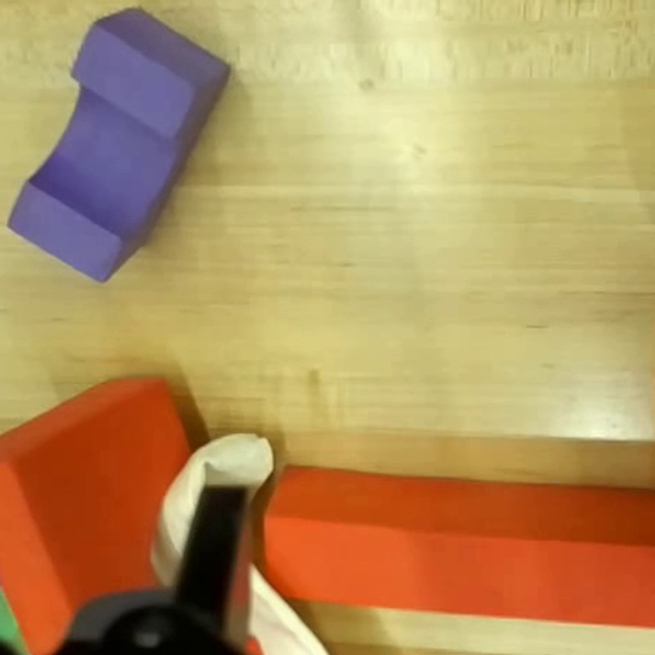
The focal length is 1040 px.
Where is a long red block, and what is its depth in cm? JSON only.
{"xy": [380, 541], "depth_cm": 37.5}
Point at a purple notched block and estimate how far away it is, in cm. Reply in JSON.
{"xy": [148, 75], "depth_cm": 30.9}
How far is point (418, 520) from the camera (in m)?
0.378
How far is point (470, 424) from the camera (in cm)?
38.8
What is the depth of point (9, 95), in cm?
35.9
